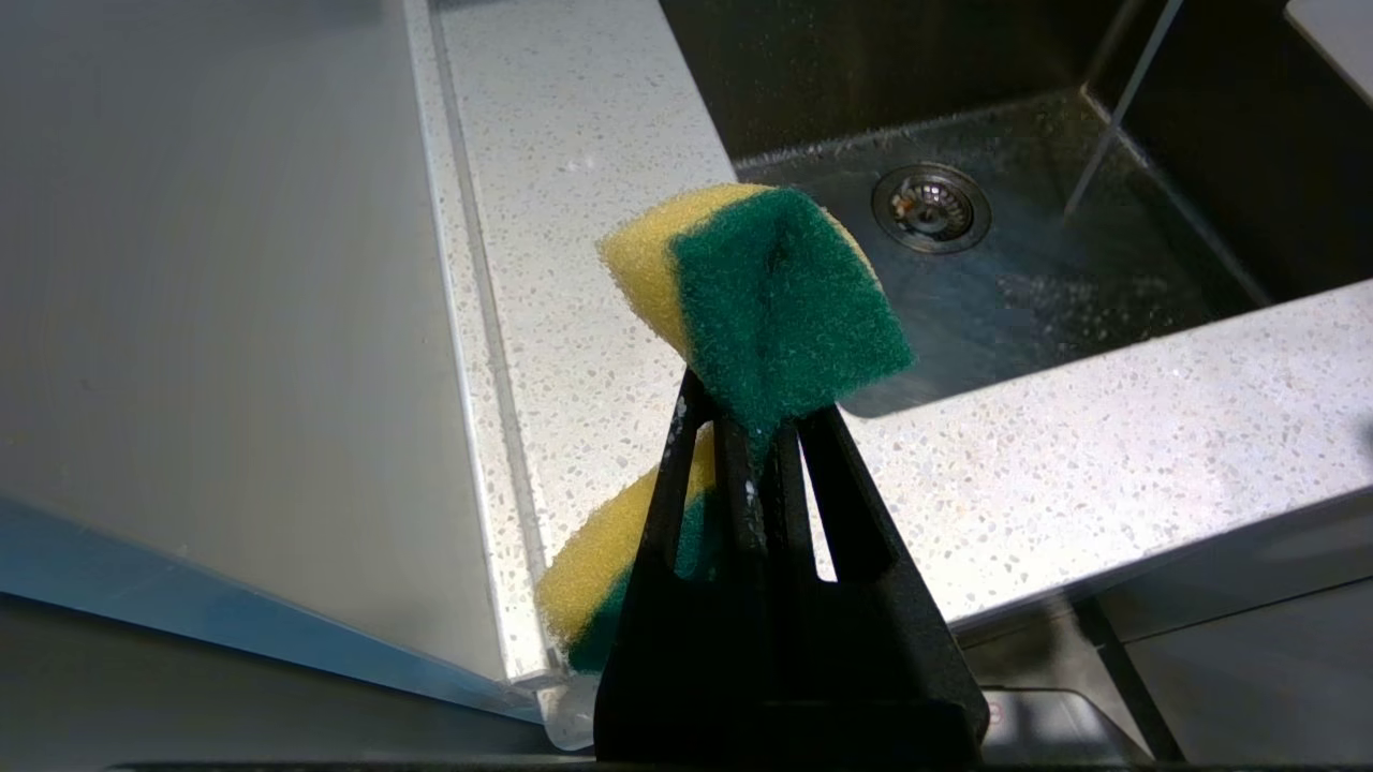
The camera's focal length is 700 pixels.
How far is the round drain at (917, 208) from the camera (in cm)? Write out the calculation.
True size ≈ 11.4 cm
Edge pixels: (873, 208), (989, 208)
Apparent size = 989 − 873 = 116 px
Distance = focal length × true size ÷ apparent size = 700 × 11.4 ÷ 116 = 68.8 cm
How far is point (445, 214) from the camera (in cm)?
36.6
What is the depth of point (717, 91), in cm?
64.4
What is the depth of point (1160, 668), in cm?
83.8
